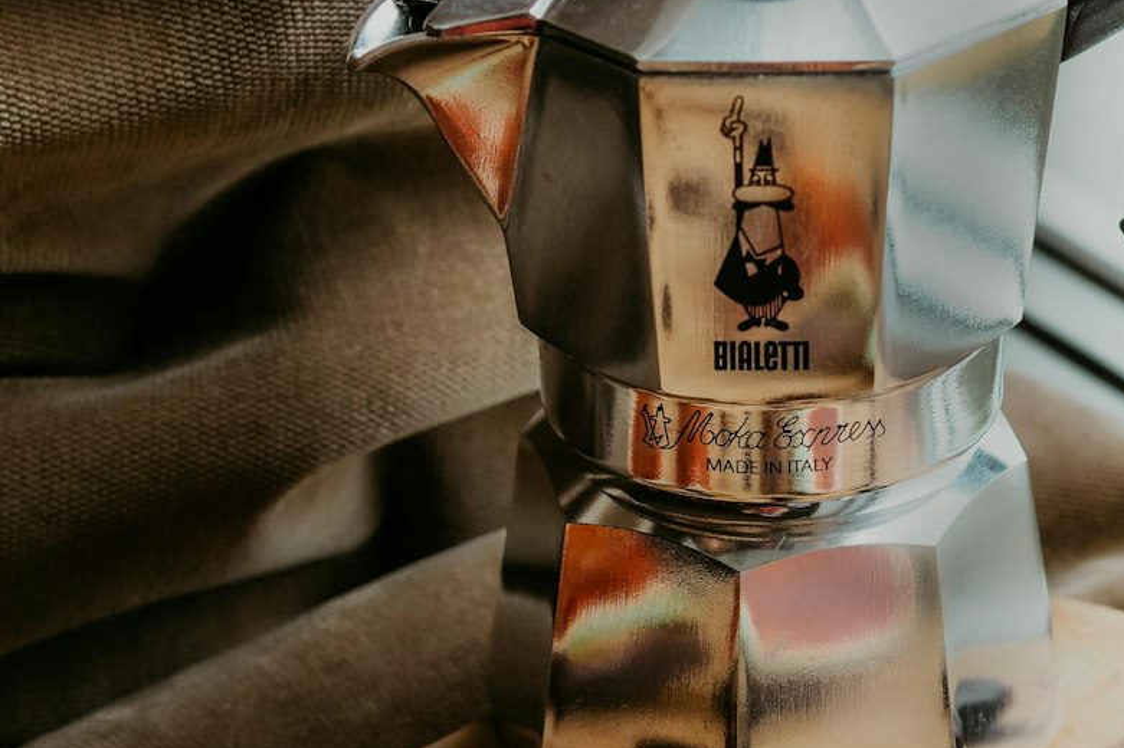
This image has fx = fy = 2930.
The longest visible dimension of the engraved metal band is 6.1 cm.
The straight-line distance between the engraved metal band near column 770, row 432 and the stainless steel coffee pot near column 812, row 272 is 2.6 cm.
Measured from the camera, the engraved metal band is 40.3 cm away.
